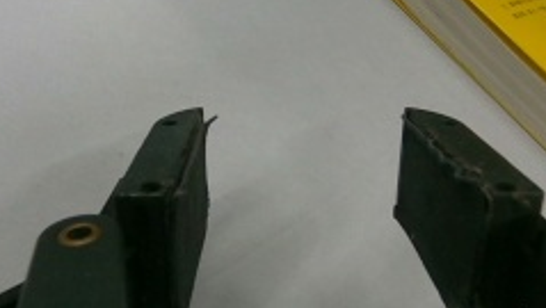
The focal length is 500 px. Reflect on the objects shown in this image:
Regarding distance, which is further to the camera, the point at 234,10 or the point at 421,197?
the point at 234,10

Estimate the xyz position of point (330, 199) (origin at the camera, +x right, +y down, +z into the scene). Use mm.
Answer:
(16, 12, 138)

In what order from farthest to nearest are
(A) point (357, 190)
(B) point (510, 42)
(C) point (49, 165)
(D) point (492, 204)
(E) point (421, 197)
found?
(B) point (510, 42)
(A) point (357, 190)
(C) point (49, 165)
(E) point (421, 197)
(D) point (492, 204)

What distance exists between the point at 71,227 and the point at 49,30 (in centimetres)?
9.7

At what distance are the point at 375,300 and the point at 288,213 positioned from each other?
3.0cm

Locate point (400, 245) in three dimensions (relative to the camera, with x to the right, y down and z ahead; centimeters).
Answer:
(3.4, 2.4, 13.6)

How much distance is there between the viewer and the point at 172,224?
71 mm

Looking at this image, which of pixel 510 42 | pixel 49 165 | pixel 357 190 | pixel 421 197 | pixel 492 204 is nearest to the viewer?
pixel 492 204

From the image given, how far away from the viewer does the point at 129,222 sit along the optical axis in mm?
72

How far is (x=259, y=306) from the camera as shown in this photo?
0.382 feet

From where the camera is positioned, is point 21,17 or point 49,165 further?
point 21,17

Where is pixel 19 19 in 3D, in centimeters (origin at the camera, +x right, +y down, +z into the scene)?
(-7.6, -4.0, 14.4)

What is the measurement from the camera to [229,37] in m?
0.164

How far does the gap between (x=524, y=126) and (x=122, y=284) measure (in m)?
0.161

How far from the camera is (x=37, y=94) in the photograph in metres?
0.131

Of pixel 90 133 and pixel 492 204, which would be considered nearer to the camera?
pixel 492 204

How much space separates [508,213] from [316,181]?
0.074 m

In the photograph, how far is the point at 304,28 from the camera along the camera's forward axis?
0.583ft

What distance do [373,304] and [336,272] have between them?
0.011m

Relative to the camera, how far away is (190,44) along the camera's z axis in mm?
157

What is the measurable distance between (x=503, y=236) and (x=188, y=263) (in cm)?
4.7

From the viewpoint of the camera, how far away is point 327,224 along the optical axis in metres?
0.134

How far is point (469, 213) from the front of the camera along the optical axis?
7.5cm
